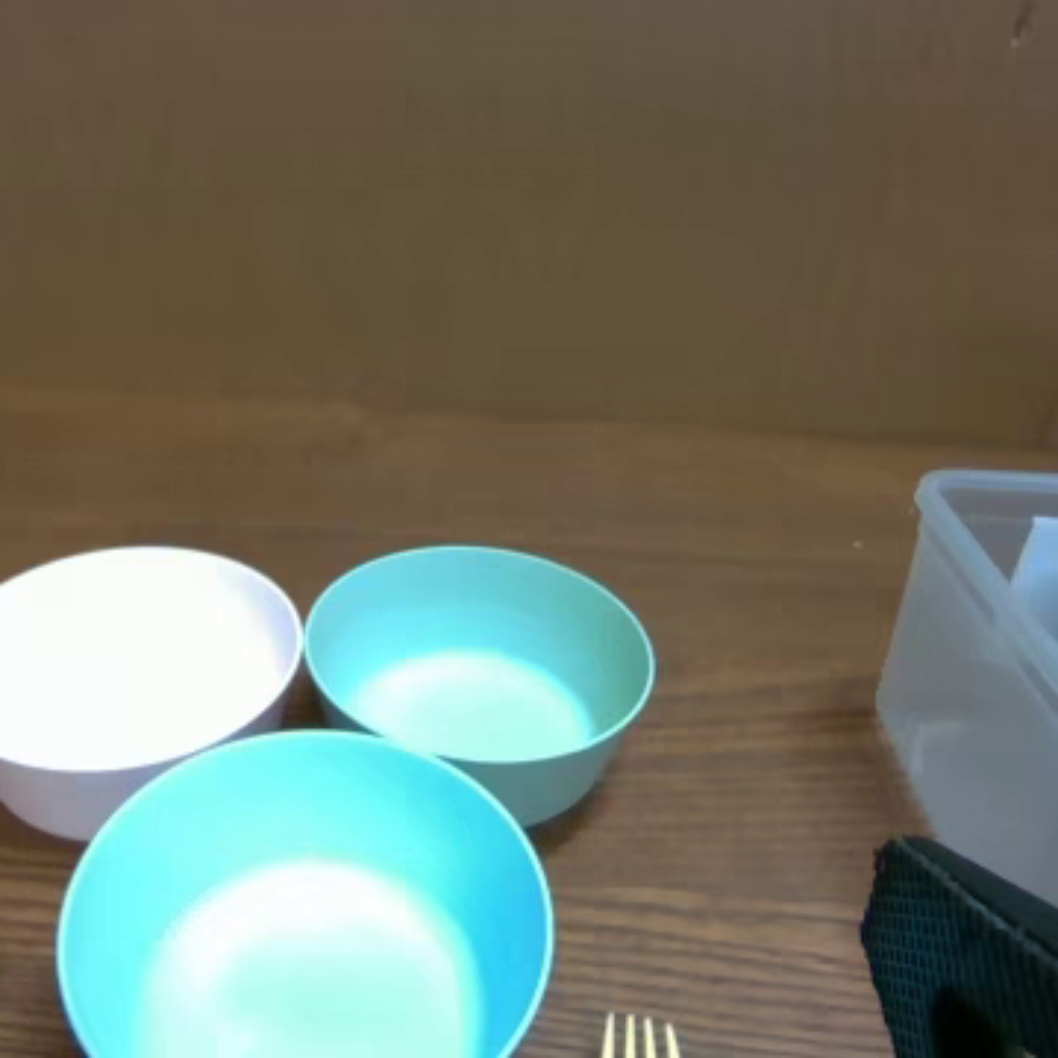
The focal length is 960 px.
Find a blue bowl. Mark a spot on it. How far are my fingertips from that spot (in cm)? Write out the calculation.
Where the fingertips would meet: pixel (399, 870), depth ≈ 9.5 cm
Blue bowl: pixel (304, 921), depth ≈ 27.7 cm
Forward = object depth - fingertip depth = 27.7 - 9.5 = 18.2 cm
Right of the fingertips ≈ -3.0 cm
Down from the fingertips ≈ 7.9 cm
Total distance = √(forward² + right² + down²) = √(18.2² + (-3.0)² + 7.9²) = 20.1 cm
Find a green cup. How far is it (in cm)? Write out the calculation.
Location: (480, 656)
Edges: (337, 583), (619, 735)
Size in the image = √((619 - 337)² + (735 - 583)²) = 320 px
Actual size ≈ 11.7 cm
Distance = focal length × actual size / size in the image = 960 × 11.7 / 320 = 35.1 cm
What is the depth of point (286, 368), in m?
0.615
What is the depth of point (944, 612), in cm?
31.6
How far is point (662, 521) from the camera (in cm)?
50.8
